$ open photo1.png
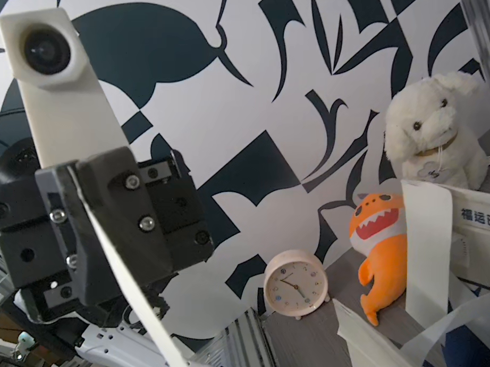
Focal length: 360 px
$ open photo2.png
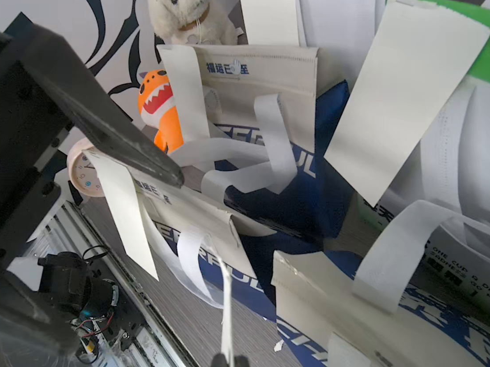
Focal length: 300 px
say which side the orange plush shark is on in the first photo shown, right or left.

Right.

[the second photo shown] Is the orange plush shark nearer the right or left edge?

Left.

